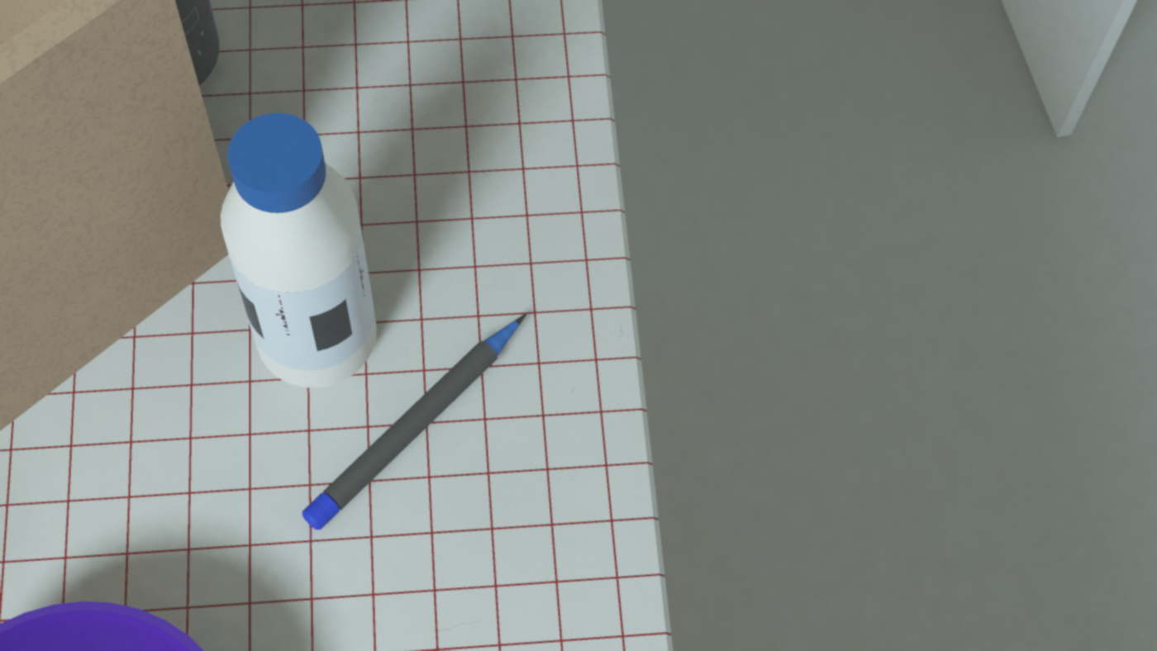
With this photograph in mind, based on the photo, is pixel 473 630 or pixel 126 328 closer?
pixel 473 630

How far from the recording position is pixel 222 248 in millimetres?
693

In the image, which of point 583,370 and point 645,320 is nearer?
point 583,370

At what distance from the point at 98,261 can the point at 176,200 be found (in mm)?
35

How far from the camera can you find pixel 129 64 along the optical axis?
1.870 feet

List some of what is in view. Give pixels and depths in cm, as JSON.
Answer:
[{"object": "pen", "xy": [407, 428], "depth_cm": 65.8}]

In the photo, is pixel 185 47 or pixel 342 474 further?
pixel 342 474

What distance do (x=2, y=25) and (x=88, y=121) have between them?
17.1 centimetres

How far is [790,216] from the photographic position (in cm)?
168.5

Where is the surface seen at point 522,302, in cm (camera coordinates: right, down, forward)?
(-2.2, -0.9, 69.4)

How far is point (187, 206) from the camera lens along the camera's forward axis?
0.653 m

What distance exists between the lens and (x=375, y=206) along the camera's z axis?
2.335 ft

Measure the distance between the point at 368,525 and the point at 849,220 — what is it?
3.607 ft

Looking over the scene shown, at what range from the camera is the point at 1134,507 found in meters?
1.559

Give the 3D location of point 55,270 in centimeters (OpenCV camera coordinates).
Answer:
(-18.0, -1.9, 61.8)

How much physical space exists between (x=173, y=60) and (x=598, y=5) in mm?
229

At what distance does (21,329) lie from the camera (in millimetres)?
628

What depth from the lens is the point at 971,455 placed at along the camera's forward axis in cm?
157.8
